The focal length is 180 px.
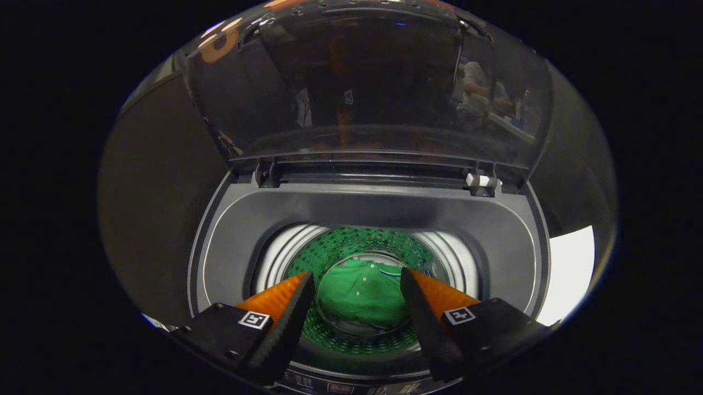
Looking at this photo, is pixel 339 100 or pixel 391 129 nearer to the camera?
pixel 339 100

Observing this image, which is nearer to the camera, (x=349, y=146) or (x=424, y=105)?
(x=424, y=105)

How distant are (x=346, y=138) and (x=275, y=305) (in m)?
0.178

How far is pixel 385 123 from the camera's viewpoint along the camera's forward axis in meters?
0.153

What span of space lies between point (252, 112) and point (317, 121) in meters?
0.074

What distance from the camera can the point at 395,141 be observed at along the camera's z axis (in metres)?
0.168

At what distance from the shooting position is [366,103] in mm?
138

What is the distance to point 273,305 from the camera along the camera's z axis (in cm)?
9.1

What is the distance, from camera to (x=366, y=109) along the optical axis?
0.470 feet

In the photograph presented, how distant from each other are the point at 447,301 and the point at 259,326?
11.2cm

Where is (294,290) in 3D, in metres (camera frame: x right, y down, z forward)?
(-0.046, 0.073, 0.114)

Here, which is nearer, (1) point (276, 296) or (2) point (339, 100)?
(1) point (276, 296)

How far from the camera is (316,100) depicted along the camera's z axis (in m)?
0.134

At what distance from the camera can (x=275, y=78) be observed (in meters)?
0.110

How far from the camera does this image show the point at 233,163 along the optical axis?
19.9cm

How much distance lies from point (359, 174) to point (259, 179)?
0.117m

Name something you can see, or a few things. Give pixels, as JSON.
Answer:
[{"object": "raised lid", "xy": [362, 88]}]

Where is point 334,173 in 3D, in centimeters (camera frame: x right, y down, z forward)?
(-2.4, -4.0, 19.9)
